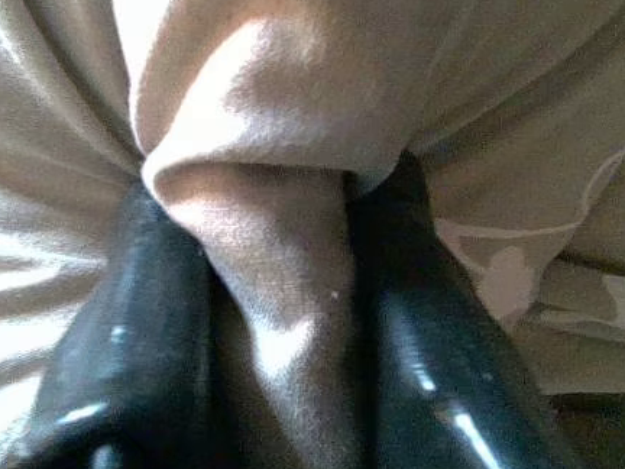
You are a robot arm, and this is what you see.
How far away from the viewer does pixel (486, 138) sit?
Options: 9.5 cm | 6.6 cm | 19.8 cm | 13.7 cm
9.5 cm
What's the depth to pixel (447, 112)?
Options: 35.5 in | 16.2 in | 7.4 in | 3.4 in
3.4 in
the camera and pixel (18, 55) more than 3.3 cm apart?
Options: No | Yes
Yes
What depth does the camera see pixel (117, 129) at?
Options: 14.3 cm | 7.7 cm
7.7 cm
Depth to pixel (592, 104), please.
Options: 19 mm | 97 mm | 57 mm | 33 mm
97 mm
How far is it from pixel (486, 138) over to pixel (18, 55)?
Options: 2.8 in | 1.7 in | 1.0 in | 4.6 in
2.8 in
